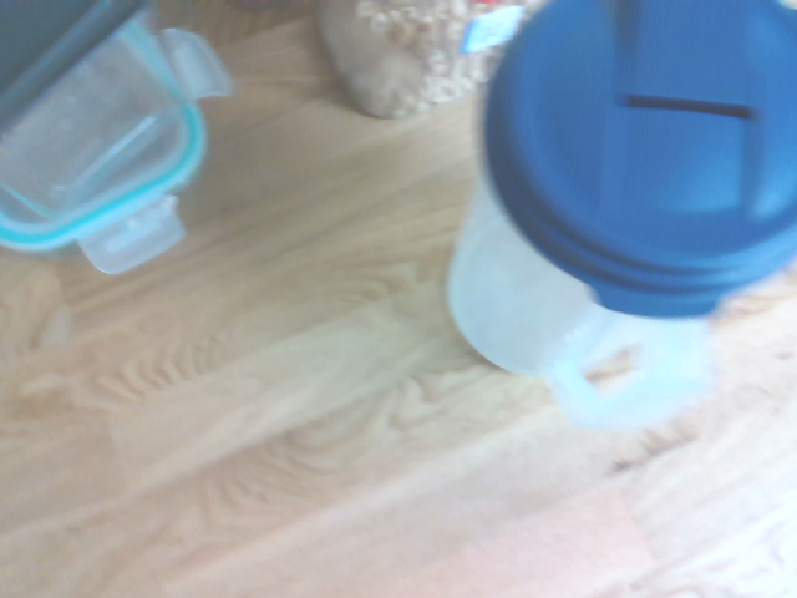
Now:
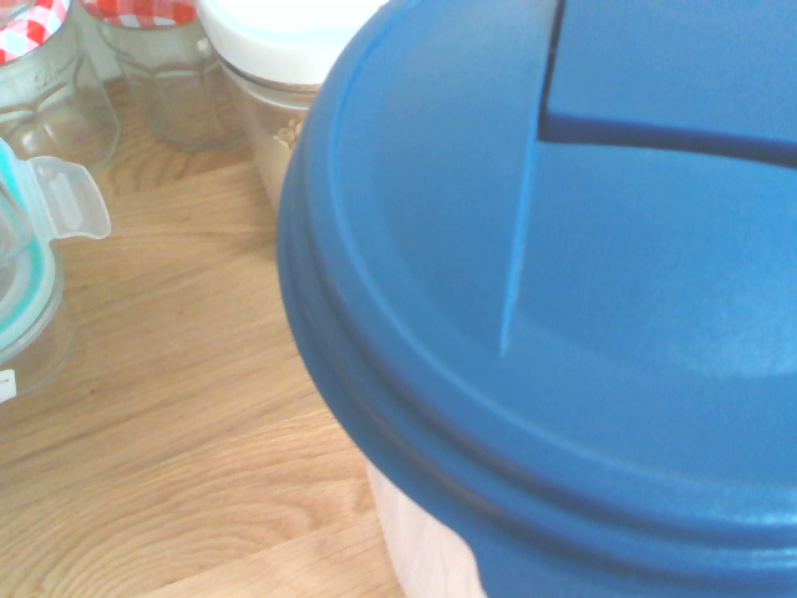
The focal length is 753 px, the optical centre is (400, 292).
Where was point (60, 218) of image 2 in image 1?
[192, 81]
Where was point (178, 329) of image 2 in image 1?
[273, 161]
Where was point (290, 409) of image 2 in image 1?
[364, 216]
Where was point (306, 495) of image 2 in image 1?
[384, 274]
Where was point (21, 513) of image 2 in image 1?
[191, 294]
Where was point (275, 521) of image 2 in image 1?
[365, 291]
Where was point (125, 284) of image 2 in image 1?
[225, 127]
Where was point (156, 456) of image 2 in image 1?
[276, 252]
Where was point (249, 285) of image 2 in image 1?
[320, 125]
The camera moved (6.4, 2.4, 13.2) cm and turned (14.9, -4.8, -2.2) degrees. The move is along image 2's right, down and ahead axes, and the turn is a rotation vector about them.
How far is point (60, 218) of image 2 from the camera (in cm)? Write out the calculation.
In image 1: (192, 81)
Lens distortion: small
Without the rotation = (192, 81) rotated by (-14.9, 4.8, 2.2) degrees = (269, 278)
Disparity in x = 269 - 60 = 209 px
Pixels from centre = 269 - 400 = -131 px
Depth = (focal length * move right - pixels from centre * move ahead) / disparity = (753 * 6.4 - (-131) * 13.2) / 209 = (4819.2 - (-1729.2)) / 209 = 6548.4 / 209 = 31.3 cm
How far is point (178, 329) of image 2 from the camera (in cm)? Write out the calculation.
In image 1: (273, 161)
Lens distortion: small
Without the rotation = (273, 161) rotated by (-14.9, 4.8, 2.2) degrees = (340, 355)
Disparity in x = 340 - 178 = 162 px
Pixels from centre = 340 - 400 = -60 px
Depth = (focal length * move right - pixels from centre * move ahead) / disparity = (753 * 6.4 - (-60) * 13.2) / 162 = (4819.2 - (-792)) / 162 = 5611.2 / 162 = 34.6 cm
